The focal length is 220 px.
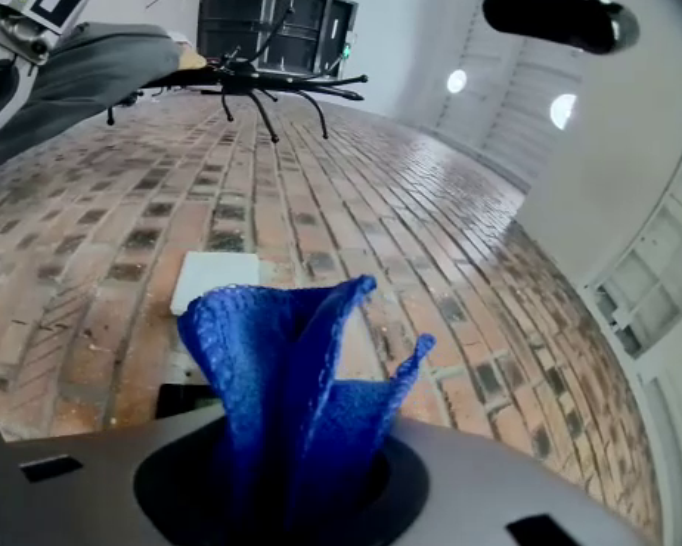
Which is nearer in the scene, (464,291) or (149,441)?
(149,441)

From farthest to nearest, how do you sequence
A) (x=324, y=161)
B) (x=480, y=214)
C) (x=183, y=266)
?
(x=480, y=214) → (x=324, y=161) → (x=183, y=266)

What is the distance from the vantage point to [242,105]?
1343 millimetres

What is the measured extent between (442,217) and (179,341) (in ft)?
1.97

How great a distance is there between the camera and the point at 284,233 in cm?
32.0

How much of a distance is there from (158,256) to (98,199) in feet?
0.82

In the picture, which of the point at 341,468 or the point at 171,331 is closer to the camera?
the point at 341,468

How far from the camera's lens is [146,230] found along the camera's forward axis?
242mm

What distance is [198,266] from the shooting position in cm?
21.7

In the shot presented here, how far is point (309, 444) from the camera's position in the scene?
0.06 metres

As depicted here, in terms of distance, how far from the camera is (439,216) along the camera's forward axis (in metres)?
0.56

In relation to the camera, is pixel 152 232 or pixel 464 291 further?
pixel 464 291

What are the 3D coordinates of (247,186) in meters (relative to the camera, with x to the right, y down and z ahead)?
(-0.179, -0.174, 0.401)

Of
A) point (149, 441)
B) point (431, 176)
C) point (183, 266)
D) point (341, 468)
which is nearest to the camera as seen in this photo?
point (149, 441)

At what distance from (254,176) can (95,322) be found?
41.0 centimetres

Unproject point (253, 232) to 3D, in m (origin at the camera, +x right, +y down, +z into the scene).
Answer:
(-0.125, -0.061, 0.303)

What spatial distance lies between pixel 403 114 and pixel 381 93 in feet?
2.02

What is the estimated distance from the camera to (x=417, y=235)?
44.1 cm

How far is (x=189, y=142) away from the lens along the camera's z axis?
54.3 centimetres

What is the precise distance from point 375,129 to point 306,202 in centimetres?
163.0

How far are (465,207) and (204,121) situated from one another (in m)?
1.10

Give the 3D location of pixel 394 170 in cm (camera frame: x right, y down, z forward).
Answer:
(19.6, -35.8, 76.4)

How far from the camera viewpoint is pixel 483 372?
248mm
